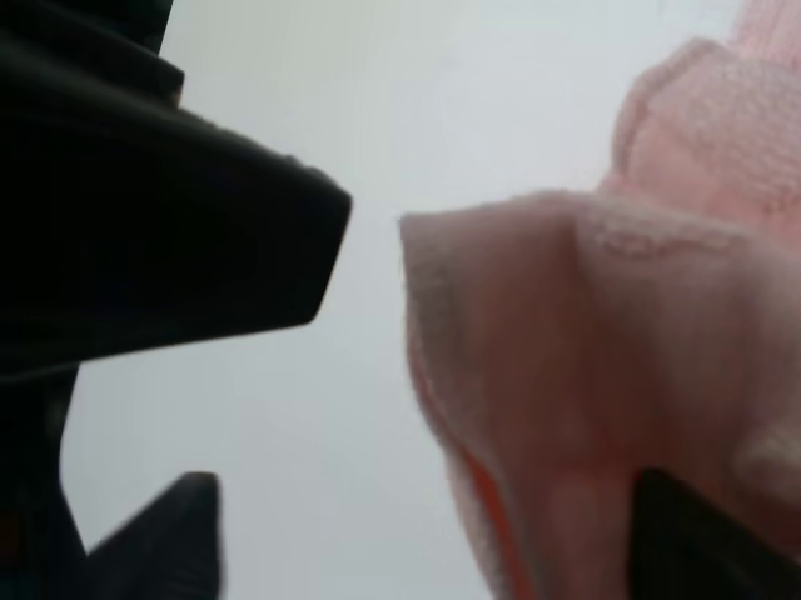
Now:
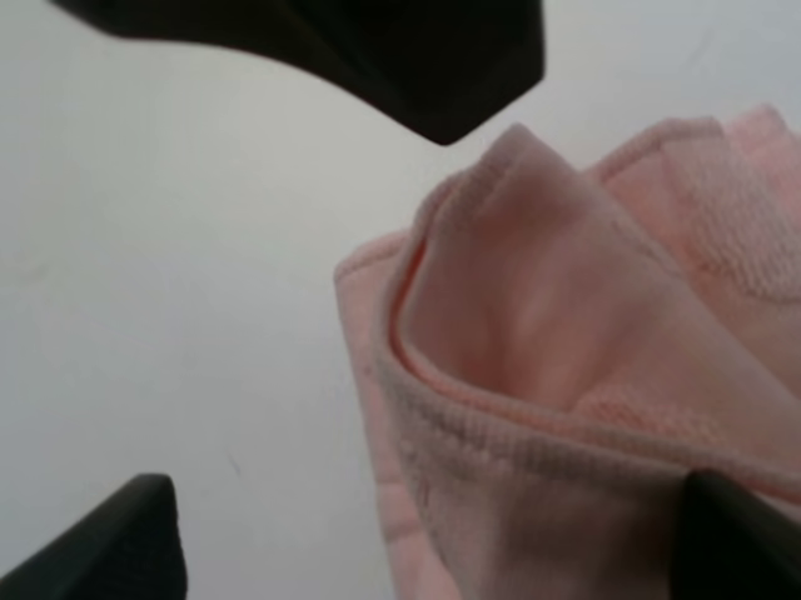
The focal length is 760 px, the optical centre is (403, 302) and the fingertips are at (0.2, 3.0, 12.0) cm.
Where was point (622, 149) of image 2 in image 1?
[615, 136]
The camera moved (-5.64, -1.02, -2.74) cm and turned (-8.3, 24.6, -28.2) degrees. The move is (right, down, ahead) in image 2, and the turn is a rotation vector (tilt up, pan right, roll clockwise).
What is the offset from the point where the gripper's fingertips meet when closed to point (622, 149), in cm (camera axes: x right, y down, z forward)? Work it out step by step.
Match in image 1: (615, 136)
Lens distortion: small
With the camera's turn undone = (615, 136) rotated by (8.3, -24.6, 28.2) degrees = (376, 71)
Disparity in x = 376 - 622 = -246 px
Pixels from centre = 376 - 403 = -27 px
Depth = (focal length * move right - pixels from centre * move ahead) / disparity = (760 * (-5.64) - (-27) * (-2.74)) / (-246) = (-4286.4 - 73.98) / (-246) = -4360.38 / (-246) = 17.7 cm
Right of the camera = (x - centre x) * depth / focal length = (622 - 403) * 17.7 / 760 = 5.1 cm
Down from the camera = (y - centre y) * depth / focal length = (149 - 302) * 17.7 / 760 = -3.6 cm
From the fingertips = (right, down, depth) - fingertips = (5.1, -3.6, 17.7) - (0.2, 3.0, 12.0) = (4.9, -6.6, 5.7) cm
Would the fingertips close on that exact spot? no
